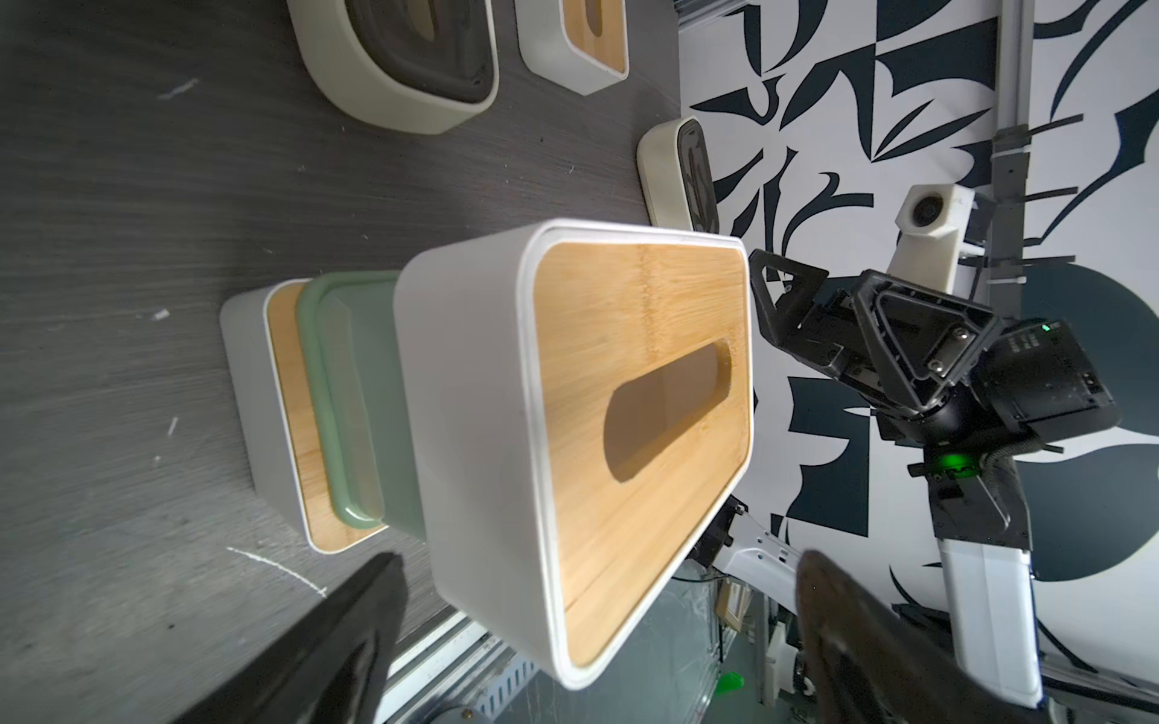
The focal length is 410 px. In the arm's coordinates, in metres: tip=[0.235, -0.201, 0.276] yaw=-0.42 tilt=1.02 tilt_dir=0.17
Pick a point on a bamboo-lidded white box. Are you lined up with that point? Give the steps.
Bamboo-lidded white box: at (573, 330)
Spot straight below the gripper: (535, 556)
Offset right in the image ≈ 0.010 m
Offset up in the image ≈ 0.056 m
Image right, in the arm's axes = (cos(yaw), sin(yaw)) = (cos(-0.42), sin(-0.42)) = (0.913, -0.408)
Image up, in the arm's axes = (-sin(yaw), cos(yaw)) = (0.408, 0.913)
Move = offset right × image right + offset up × image up = 0.010 × (0.913, -0.408) + 0.056 × (0.408, 0.913) = (0.032, 0.047) m
Target = tip + move = (0.235, -0.201) + (0.032, 0.047) = (0.267, -0.154) m
Distance to move = √(0.032² + 0.047²) = 0.057 m
Lined up (within 0.02 m)? 0.057 ≥ 0.02, so no
